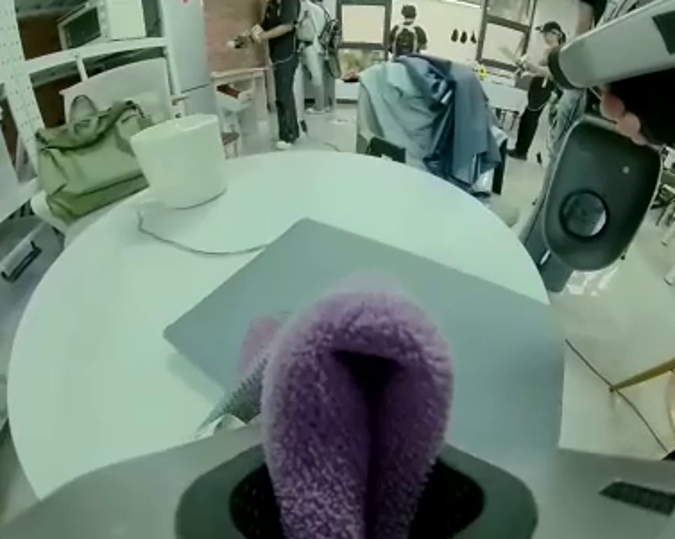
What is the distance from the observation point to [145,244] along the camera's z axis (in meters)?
0.24

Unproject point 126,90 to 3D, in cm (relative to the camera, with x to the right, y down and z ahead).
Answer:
(-83.3, -71.3, 80.2)

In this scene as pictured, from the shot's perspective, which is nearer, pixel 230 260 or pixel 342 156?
pixel 230 260

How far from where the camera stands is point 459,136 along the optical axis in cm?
71.2

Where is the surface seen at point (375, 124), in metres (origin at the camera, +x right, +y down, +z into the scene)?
(0.112, -0.442, 0.763)

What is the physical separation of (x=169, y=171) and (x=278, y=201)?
0.404 feet

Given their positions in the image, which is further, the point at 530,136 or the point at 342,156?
the point at 530,136

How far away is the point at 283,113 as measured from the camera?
7.769ft

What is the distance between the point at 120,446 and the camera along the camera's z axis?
0.11 m

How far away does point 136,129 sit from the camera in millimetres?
844

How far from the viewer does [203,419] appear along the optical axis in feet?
0.40

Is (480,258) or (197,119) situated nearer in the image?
(480,258)

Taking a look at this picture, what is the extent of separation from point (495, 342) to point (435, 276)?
0.06 metres

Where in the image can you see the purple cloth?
(357, 434)

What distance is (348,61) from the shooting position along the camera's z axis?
14.496ft

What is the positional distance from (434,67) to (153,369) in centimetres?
99.8

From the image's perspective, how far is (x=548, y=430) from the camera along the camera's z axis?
101 millimetres

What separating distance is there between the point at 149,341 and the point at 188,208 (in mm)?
185
